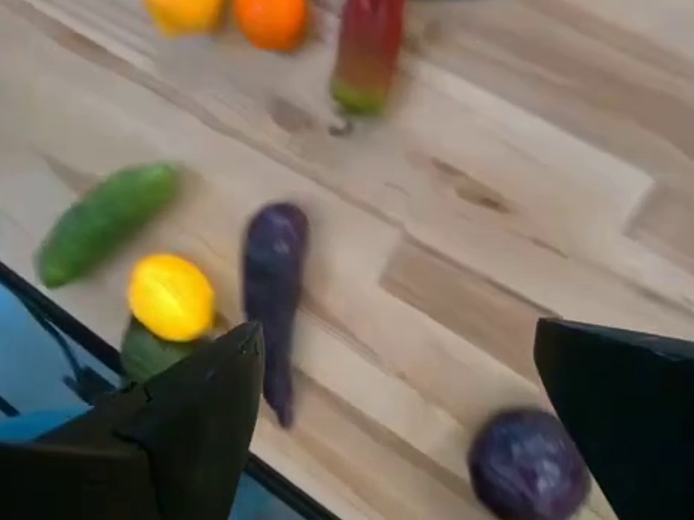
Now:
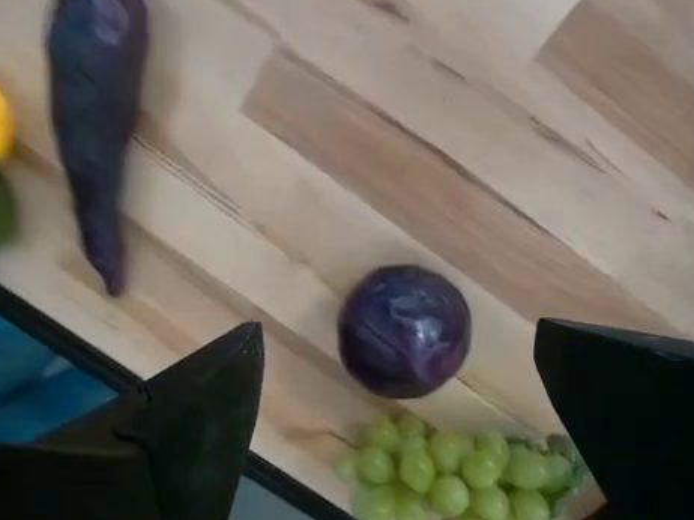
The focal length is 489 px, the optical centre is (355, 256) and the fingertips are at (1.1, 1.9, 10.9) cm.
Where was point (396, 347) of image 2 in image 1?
[521, 489]
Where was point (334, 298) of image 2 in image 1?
[464, 432]
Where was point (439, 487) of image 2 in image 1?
out of view
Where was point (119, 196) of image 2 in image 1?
[289, 352]
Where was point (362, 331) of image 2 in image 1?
[491, 472]
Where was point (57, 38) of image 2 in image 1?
[248, 251]
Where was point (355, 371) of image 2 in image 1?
[487, 504]
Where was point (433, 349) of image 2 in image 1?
[554, 491]
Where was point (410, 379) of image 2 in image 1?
[536, 517]
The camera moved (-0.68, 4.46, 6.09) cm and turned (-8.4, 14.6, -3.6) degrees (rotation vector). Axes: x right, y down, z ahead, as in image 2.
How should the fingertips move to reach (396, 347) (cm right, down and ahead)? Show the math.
Same point in image 1: (521, 489)
Lens distortion: small
With the camera's turn undone = (521, 489) rotated by (8.4, -14.6, 3.6) degrees = (374, 403)
Disparity in y = 403 - 347 = 56 px
Pixels from centre = 403 - 256 = 147 px
Depth = (focal length · move down - pixels from centre · move ahead) / disparity = (489 · 4.46 - 147 · 6.09) / 56 = (2180.94 - 895.23) / 56 = 1285.71 / 56 = 23.0 cm
Right of the camera = (x - centre x) · depth / focal length = (396 - 355) · 23.0 / 489 = 1.9 cm
Down from the camera = (y - centre y) · depth / focal length = (347 - 256) · 23.0 / 489 = 4.3 cm
From the fingertips = (right, down, depth) - fingertips = (1.9, 4.3, 23.0) - (1.1, 1.9, 10.9) = (0.8, 2.4, 12.1) cm
Between the fingers? no
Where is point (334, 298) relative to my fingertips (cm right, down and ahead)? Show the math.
Same point in image 1: (464, 432)
Lens distortion: small
With the camera's turn undone = (464, 432) rotated by (8.4, -14.6, 3.6) degrees = (327, 354)
Disparity in y = 354 - 298 = 56 px
Pixels from centre = 354 - 256 = 98 px
Depth = (focal length · move down - pixels from centre · move ahead) / disparity = (489 · 4.46 - 98 · 6.09) / 56 = (2180.94 - 596.82) / 56 = 1584.12 / 56 = 28.3 cm
Right of the camera = (x - centre x) · depth / focal length = (334 - 355) · 28.3 / 489 = -1.2 cm
Down from the camera = (y - centre y) · depth / focal length = (298 - 256) · 28.3 / 489 = 2.4 cm
From the fingertips = (right, down, depth) - fingertips = (-1.2, 2.4, 28.3) - (1.1, 1.9, 10.9) = (-2.3, 0.5, 17.4) cm
Between the fingers? no
